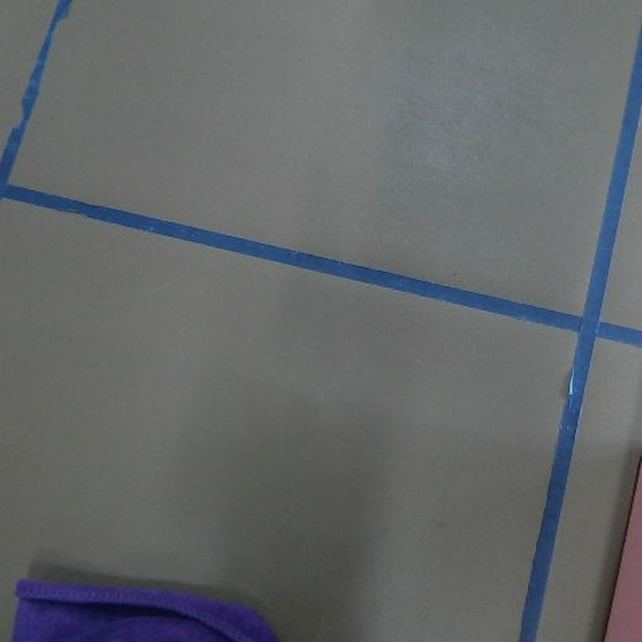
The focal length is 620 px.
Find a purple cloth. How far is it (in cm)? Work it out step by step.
Position in the image: (55, 611)
Opposite edges: (18, 611), (252, 611)
Size in pixels = 252 − 18 = 234 px
Real size ≈ 13.6 cm
Depth = focal length × real size / size in pixels = 620 × 13.6 / 234 = 36.0 cm
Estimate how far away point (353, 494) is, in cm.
37.5
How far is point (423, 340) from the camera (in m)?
0.387
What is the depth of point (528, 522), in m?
0.367
